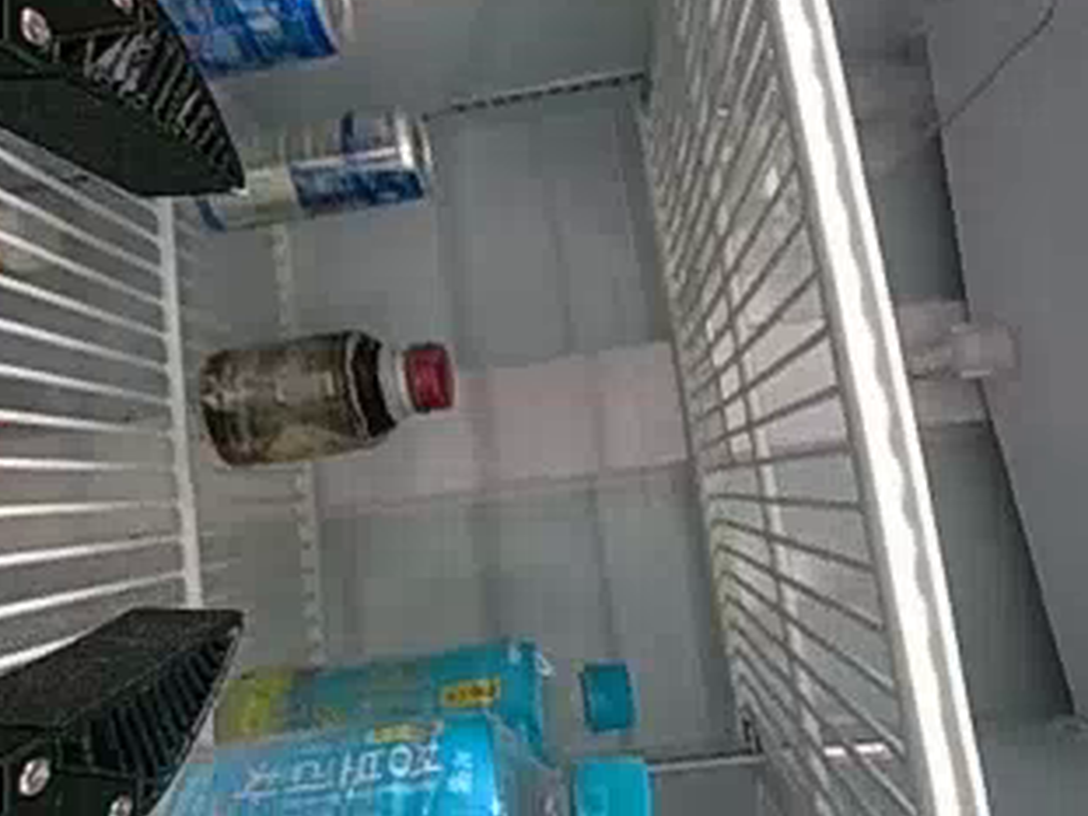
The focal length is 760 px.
The estimated width of the bottle seen at (309, 397) is 6 centimeters.
The span of the bottle seen at (309, 397) along its longest direction is 13 centimeters.
